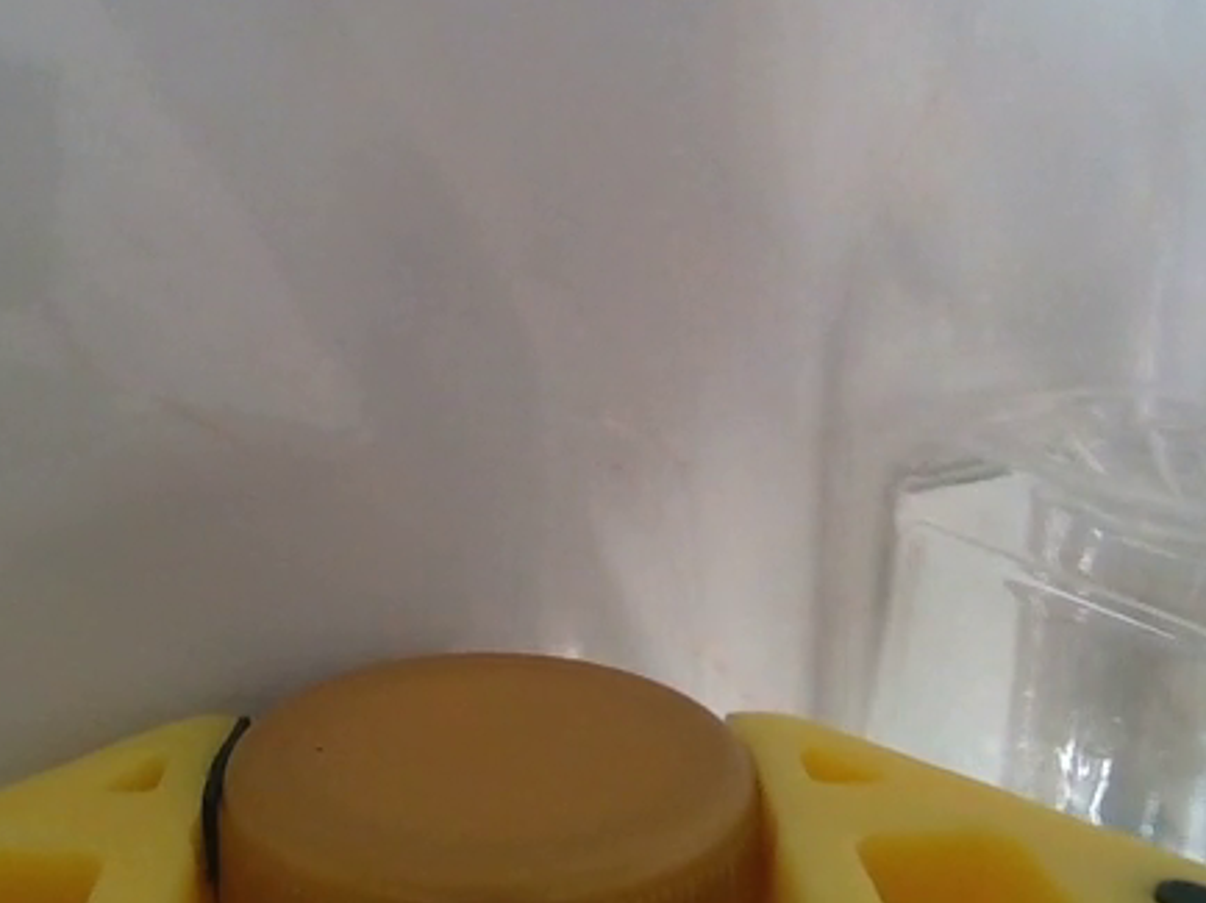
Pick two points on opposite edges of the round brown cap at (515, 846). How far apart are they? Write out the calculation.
Physical size ≈ 3.7 cm
Endpoints: (220, 846), (762, 846)
Size in pixels = 762 - 220 = 542 px
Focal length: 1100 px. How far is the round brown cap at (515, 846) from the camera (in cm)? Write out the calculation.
Depth = focal length * physical size / size in pixels = 1100 * 3.7 / 542 = 7.5 cm
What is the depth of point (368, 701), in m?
0.09
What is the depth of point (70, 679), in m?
0.09
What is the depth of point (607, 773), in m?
0.08
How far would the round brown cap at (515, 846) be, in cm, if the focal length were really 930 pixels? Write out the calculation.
Depth = focal length * physical size / size in pixels = 930 * 3.7 / 542 = 6.3 cm
